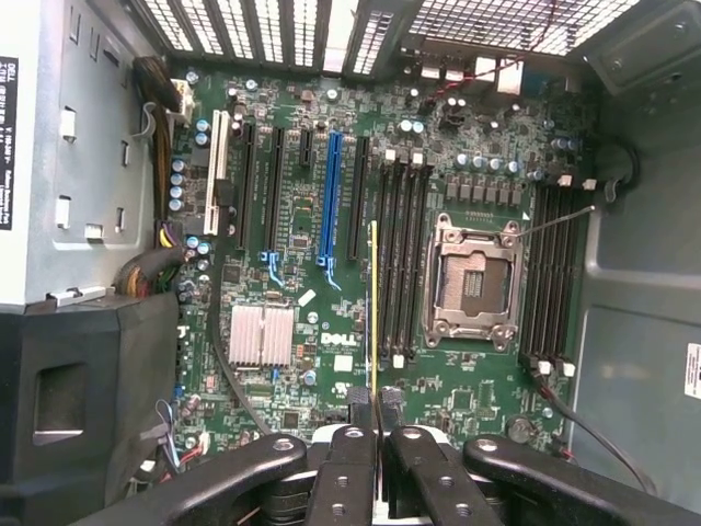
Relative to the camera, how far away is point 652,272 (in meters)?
0.281

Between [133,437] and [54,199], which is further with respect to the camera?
[133,437]

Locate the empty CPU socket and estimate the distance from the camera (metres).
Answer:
(473, 279), 0.332 metres

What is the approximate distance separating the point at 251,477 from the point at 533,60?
32.2 cm

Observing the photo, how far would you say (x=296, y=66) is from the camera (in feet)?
0.987

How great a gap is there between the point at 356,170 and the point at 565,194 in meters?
0.166

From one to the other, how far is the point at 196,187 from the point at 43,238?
14.1cm

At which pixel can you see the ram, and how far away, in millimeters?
(387,285), 324 millimeters

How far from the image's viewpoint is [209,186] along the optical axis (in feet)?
0.969

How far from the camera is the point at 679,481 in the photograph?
0.247 metres

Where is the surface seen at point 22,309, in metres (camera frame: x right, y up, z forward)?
(-0.126, -0.016, 0.165)

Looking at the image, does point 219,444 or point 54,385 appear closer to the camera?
point 54,385

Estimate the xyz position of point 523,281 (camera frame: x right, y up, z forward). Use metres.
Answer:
(0.136, -0.010, 0.338)

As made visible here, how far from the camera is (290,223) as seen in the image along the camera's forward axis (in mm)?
317

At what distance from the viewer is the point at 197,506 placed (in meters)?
0.078

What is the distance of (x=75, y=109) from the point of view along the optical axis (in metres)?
0.191

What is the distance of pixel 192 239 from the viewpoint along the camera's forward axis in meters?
0.304

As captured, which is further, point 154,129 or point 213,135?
point 213,135

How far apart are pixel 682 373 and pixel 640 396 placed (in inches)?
1.47
